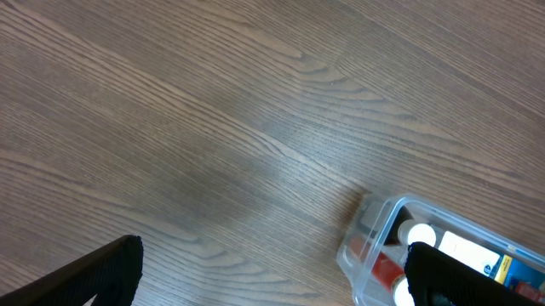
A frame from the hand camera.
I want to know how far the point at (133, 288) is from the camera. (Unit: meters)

0.09 meters

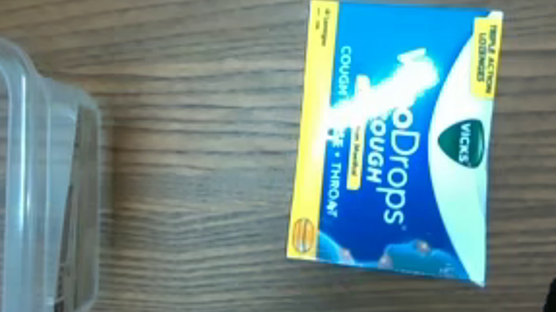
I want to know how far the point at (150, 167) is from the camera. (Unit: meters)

0.31 meters

